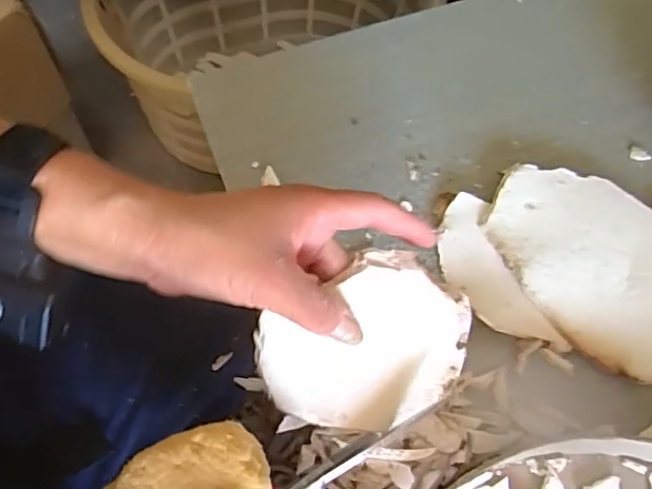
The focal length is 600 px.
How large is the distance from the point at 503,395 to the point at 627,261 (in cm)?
12.4

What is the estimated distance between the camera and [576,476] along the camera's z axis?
0.333m

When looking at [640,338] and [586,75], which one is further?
[586,75]

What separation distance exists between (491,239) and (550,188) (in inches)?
2.47

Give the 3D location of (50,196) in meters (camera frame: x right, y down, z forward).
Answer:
(-0.119, -0.021, 0.257)

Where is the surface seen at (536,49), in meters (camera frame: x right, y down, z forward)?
(0.177, -0.165, 0.502)

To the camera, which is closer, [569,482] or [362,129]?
[569,482]

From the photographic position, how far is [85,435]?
361mm

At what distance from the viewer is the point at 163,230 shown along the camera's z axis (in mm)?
261

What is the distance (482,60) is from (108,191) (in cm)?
34.9

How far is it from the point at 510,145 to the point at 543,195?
58 mm

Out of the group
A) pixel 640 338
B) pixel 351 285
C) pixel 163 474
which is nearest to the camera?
pixel 163 474

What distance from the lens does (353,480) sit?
0.321 metres

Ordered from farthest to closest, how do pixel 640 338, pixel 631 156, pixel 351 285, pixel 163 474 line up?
pixel 631 156 > pixel 640 338 > pixel 351 285 > pixel 163 474

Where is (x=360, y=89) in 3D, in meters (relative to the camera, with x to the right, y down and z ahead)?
(0.028, -0.128, 0.489)

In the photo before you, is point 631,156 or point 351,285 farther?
point 631,156

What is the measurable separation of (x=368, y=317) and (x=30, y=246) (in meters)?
0.165

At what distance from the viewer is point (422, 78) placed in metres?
0.489

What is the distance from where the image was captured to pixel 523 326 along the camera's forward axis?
37.3cm

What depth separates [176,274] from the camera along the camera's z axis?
0.266 meters

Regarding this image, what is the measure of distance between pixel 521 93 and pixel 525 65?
0.093 ft

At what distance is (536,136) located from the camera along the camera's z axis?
0.462 meters

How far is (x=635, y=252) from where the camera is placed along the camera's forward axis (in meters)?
0.395
